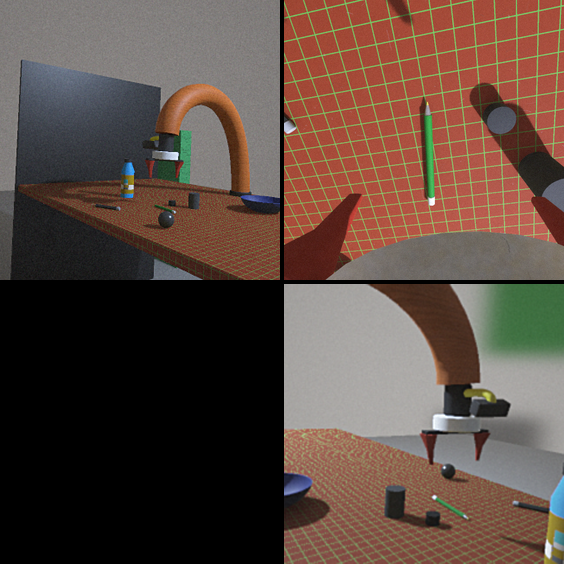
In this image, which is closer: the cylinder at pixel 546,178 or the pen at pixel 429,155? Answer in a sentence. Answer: I'd say the cylinder.
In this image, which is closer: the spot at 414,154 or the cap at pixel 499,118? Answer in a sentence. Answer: I'd say the cap at pixel 499,118.
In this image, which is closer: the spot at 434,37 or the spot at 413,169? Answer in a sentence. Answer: I'd say the spot at 434,37.
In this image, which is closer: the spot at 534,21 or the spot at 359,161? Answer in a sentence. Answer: I'd say the spot at 534,21.
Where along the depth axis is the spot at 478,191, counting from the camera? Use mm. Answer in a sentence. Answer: The depth is 222 mm.
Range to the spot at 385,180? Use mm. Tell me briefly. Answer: Maybe 223 mm.
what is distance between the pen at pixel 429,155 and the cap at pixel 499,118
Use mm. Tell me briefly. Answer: Around 74 mm, point to point.
